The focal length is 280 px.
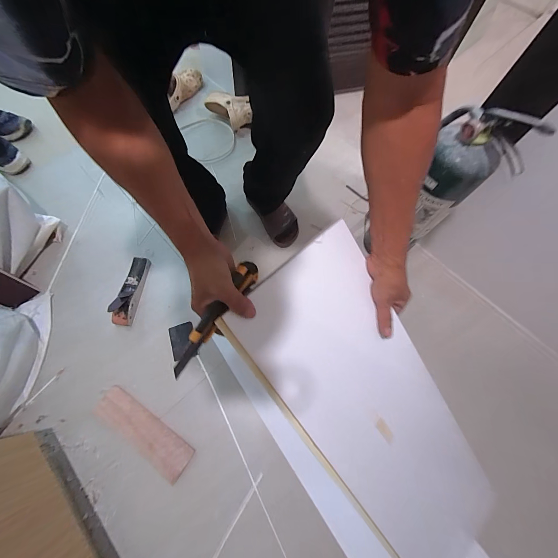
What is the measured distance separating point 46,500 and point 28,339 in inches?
15.08

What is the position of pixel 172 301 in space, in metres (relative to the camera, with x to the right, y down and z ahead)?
(-0.321, 0.062, 0.832)

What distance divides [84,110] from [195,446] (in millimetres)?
736

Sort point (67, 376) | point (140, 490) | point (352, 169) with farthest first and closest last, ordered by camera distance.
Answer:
point (352, 169)
point (67, 376)
point (140, 490)

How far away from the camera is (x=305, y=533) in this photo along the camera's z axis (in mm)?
683

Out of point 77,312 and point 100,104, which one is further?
point 77,312

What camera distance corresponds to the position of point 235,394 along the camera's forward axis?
0.78m

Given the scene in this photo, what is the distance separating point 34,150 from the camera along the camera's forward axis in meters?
0.95

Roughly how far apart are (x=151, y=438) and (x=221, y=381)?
20.9cm

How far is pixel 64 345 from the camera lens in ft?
2.55

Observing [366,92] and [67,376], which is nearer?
[366,92]

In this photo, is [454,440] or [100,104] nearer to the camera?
[100,104]

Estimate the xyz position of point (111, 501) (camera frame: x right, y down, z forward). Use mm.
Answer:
(-386, 501, 658)

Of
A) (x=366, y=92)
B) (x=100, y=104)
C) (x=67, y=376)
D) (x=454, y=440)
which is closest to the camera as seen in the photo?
(x=100, y=104)

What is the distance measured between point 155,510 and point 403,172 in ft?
2.77

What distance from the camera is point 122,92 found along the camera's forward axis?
298 millimetres

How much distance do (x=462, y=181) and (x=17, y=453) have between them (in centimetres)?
101.9

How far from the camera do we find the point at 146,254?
0.86 metres

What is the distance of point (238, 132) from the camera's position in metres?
1.05

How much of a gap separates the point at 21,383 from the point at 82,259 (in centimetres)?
36.9

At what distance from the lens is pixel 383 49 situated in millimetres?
248

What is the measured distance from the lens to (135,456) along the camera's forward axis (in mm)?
689

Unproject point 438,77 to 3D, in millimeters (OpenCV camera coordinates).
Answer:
(160, -205, 283)
